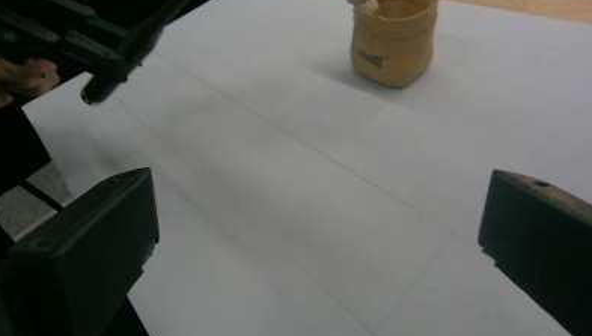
Question: Need the camera-distance difference: point (244, 184) minus point (451, 293). Answer in centimetres.
Answer: 8.9

Question: So how far away from us is the cup at (395, 32) in this picture (centimetres)?
Answer: 29.6

Question: distance camera point (508, 27)
Answer in centimetres.
Answer: 37.4

Question: Distance of point (155, 268) from the lens (centimetres)?
Answer: 26.7

Question: Which is nearest the camera out of point (421, 192) and point (302, 5)?
Answer: point (421, 192)

